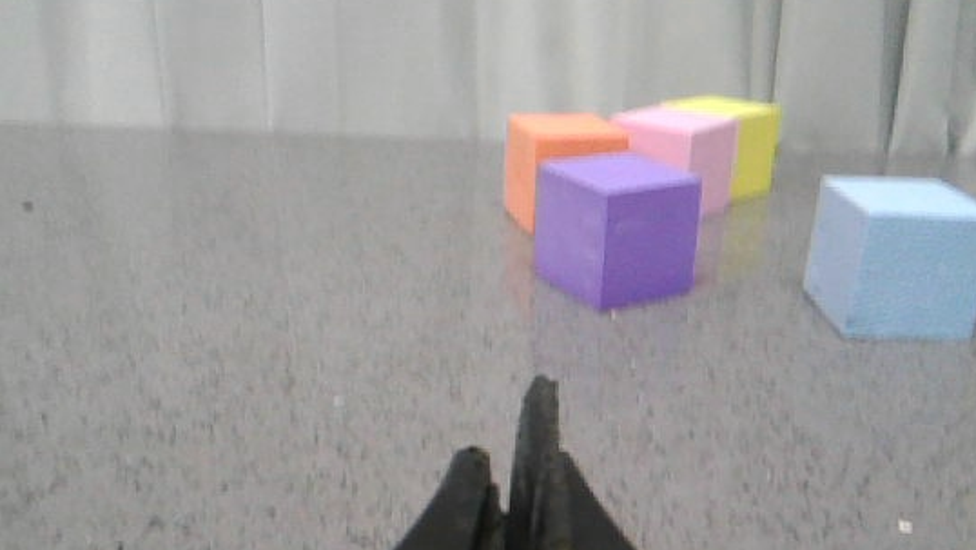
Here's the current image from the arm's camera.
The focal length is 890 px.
Getting the purple cube at (x=615, y=244) to the smoother blue block at (x=902, y=244) means moving it which way on screen, right or left? Right.
Is the width of the purple cube at (x=615, y=244) greater than 5 centimeters? Return a boolean. True
